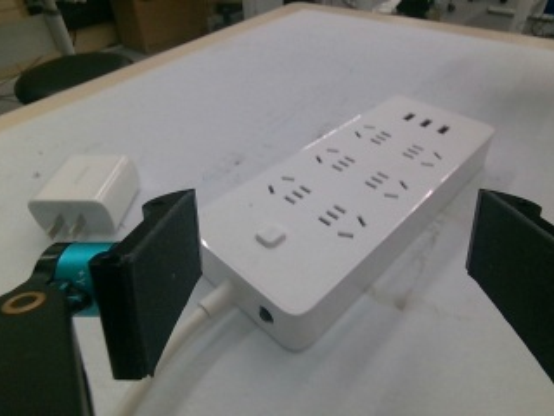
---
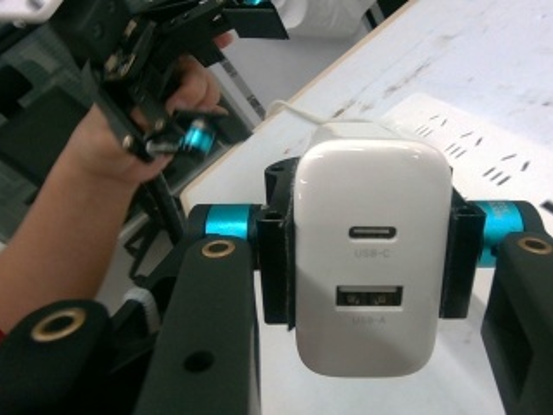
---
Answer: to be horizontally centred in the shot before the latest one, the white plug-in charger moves right.
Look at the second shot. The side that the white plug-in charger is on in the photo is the right.
